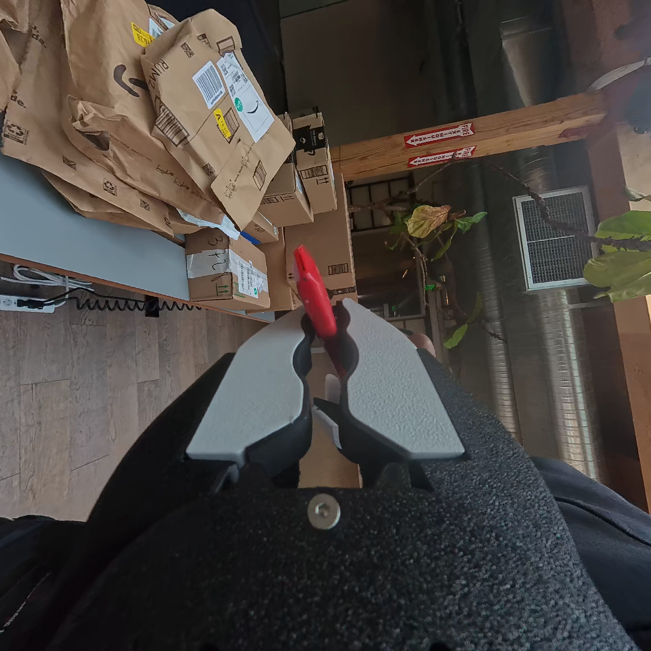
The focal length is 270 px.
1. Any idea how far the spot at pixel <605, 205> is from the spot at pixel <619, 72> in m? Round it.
0.8 m.
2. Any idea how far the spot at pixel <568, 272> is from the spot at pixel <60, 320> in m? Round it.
2.9 m.
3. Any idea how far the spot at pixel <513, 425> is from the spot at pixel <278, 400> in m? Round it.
3.5 m.
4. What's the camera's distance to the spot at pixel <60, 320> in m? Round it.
1.1 m.
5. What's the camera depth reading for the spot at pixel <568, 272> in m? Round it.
1.9 m.
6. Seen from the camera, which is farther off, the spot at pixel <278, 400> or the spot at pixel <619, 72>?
The spot at pixel <619, 72>.
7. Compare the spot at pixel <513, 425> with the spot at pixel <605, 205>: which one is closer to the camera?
The spot at pixel <605, 205>.
